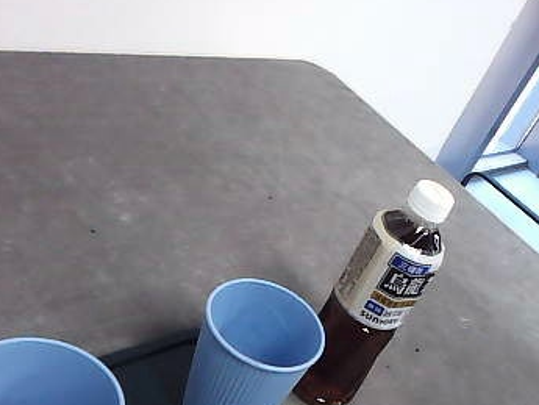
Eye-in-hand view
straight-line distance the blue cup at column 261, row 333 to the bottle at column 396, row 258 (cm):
11.2
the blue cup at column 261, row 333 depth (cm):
51.4
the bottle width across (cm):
5.6
